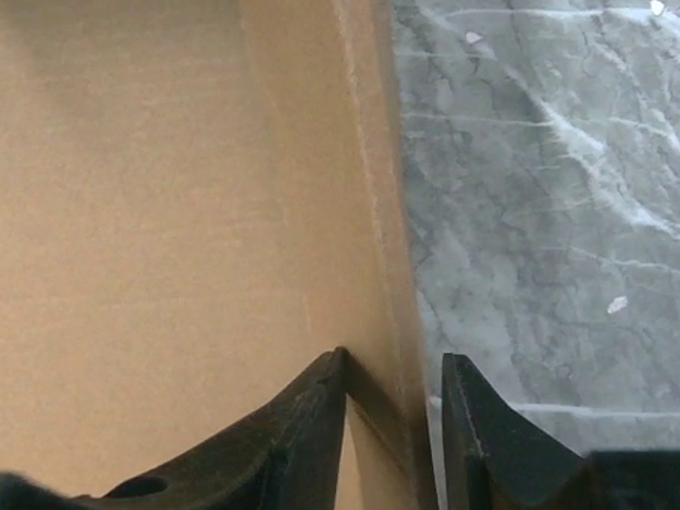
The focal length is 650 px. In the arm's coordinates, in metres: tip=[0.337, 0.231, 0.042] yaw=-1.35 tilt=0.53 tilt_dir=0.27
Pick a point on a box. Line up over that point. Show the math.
Box: at (88, 214)
Where the gripper would land: (394, 368)
Error right in the picture ~ -0.082 m
Error up in the picture ~ 0.030 m
Picture right, in the arm's axes = (cos(yaw), sin(yaw)) = (cos(-1.35), sin(-1.35)) = (0.219, -0.976)
Picture up, in the arm's axes = (-sin(yaw), cos(yaw)) = (0.976, 0.219)
Move = error right * picture right + error up * picture up = -0.082 * (0.219, -0.976) + 0.030 * (0.976, 0.219) = (0.011, 0.087) m
New position = tip + move = (0.337, 0.231) + (0.011, 0.087) = (0.348, 0.318) m
Length of the move = sqrt(0.011**2 + 0.087**2) = 0.088 m
Lined up before the move (within 0.02 m)? 0.088 >= 0.02, so no
